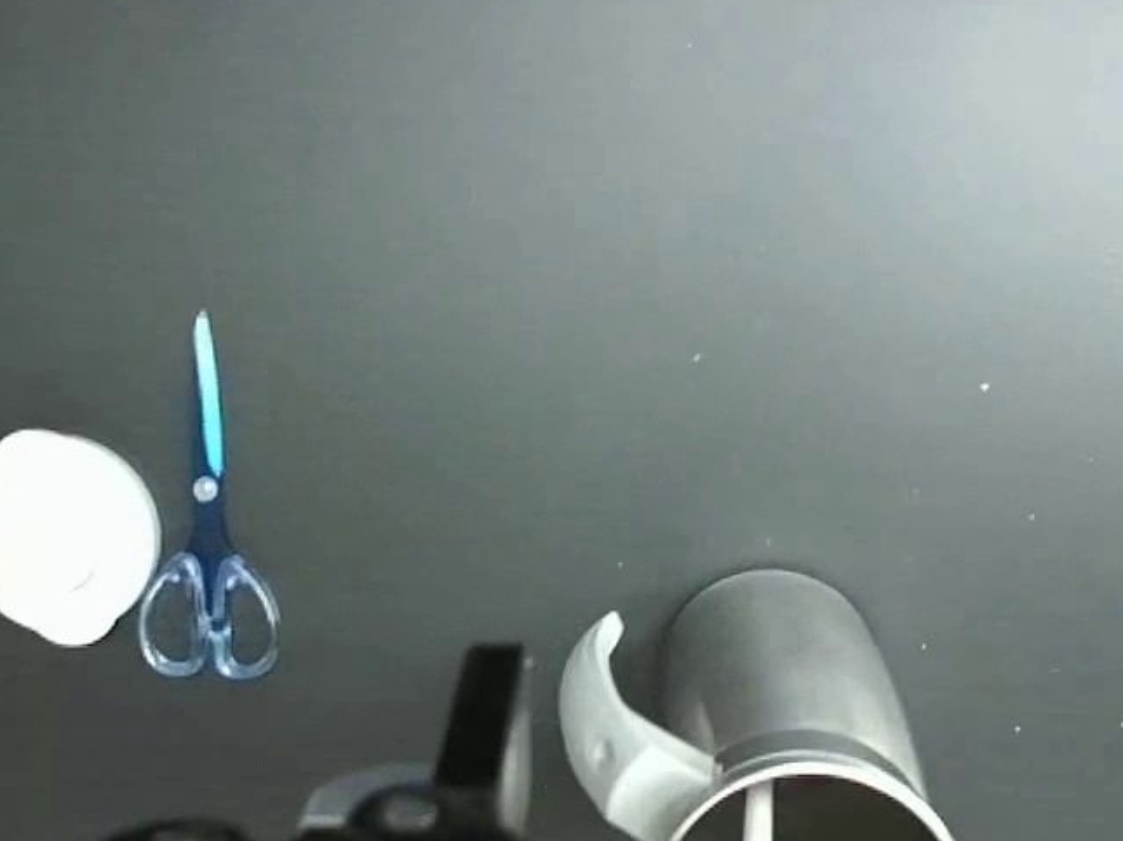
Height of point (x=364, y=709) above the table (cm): 0
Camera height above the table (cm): 55
